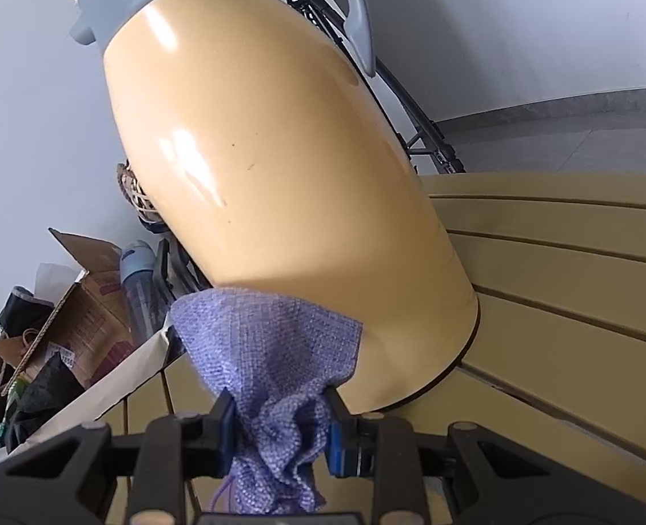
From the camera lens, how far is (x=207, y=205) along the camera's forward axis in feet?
0.65

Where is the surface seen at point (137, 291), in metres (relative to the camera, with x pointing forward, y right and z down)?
(0.613, -0.286, 0.043)

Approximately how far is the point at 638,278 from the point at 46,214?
1103 mm

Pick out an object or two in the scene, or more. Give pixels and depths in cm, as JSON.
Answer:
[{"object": "bunched purple cloth", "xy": [272, 371], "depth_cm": 12.9}, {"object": "big yellow thermos jug", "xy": [278, 170], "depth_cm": 18.6}]

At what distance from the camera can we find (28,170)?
849mm

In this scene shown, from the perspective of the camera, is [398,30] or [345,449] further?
[398,30]

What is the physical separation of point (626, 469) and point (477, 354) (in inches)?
4.62

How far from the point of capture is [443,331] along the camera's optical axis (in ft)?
0.76

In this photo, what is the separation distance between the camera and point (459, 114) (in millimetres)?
2441

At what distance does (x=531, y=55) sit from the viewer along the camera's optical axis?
1.80m

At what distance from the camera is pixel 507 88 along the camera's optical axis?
206.2 cm

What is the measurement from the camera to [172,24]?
170 millimetres

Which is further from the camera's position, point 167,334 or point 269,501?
point 167,334

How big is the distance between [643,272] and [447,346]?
0.13m

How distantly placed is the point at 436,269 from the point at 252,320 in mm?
128

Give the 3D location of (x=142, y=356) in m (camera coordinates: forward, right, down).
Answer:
(0.509, -0.235, 0.121)

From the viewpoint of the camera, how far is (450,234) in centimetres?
37.1

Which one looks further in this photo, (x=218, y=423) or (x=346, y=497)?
(x=346, y=497)
